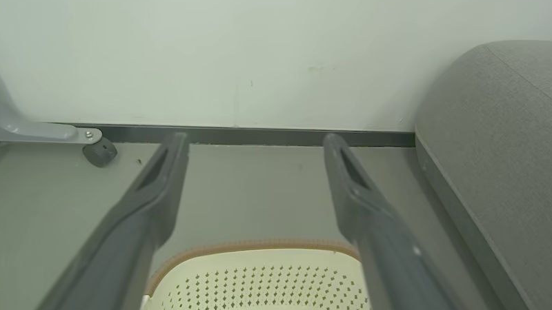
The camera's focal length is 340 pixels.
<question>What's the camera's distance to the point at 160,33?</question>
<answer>Estimated at 58.2cm.</answer>
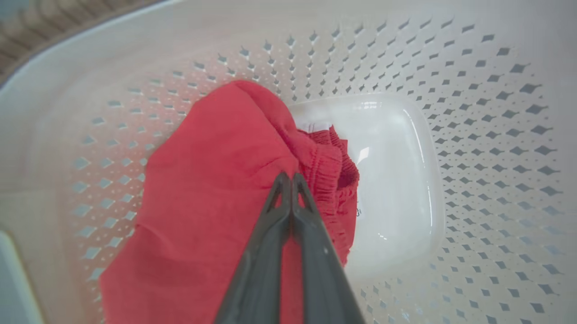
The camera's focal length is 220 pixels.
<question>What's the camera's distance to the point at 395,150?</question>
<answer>Estimated at 24.7cm.</answer>
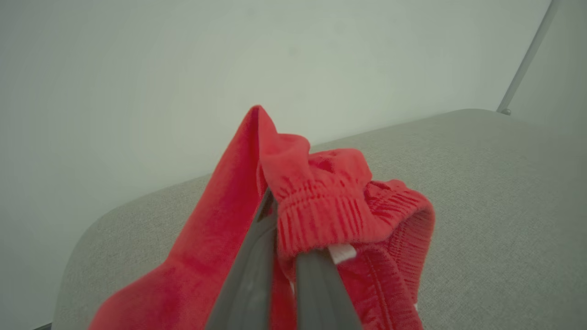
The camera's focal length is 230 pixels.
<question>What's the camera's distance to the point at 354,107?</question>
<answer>Estimated at 44.6cm.</answer>
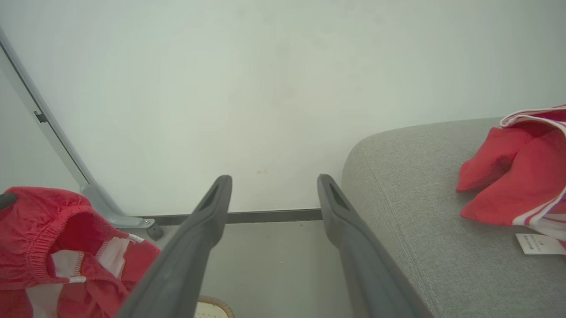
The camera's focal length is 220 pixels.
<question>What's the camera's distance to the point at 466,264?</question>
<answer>Estimated at 19.9cm.</answer>
